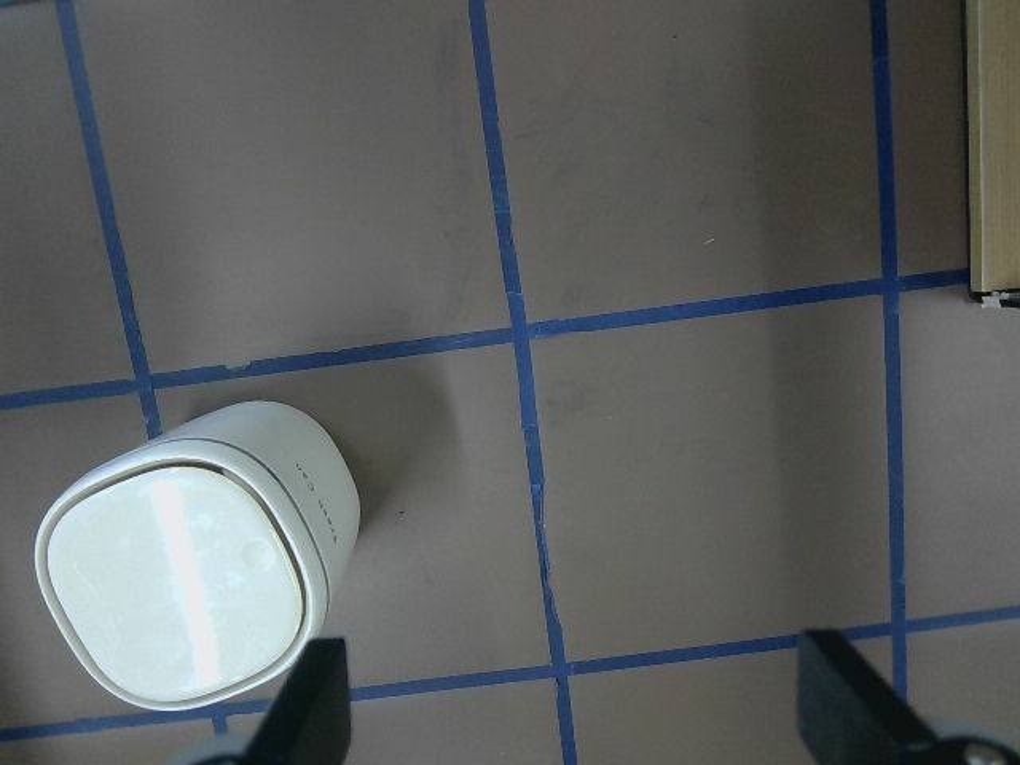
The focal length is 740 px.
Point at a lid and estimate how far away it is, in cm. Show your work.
Position in the image: (171, 572)
Edge pixels: (69, 625), (283, 541)
Apparent size = √((283 − 69)² + (625 − 541)²) = 230 px
True size ≈ 11.7 cm
Distance from the camera = focal length × true size ÷ apparent size = 740 × 11.7 ÷ 230 = 37.6 cm
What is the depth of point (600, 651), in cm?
50.9
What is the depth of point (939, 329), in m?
0.467
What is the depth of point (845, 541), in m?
0.495
